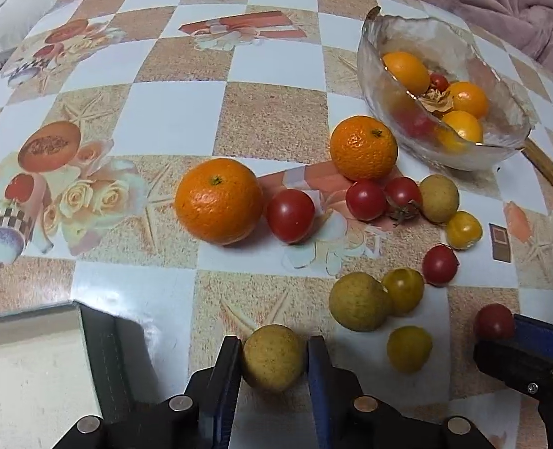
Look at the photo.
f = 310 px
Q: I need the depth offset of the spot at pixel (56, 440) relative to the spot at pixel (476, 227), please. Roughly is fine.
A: -0.05 metres.
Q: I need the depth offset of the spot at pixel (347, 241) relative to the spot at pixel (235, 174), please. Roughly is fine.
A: 0.03 metres.
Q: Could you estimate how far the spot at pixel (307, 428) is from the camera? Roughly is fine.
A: 0.11 metres.
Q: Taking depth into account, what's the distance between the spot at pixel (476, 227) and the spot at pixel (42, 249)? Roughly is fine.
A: 0.24 metres.
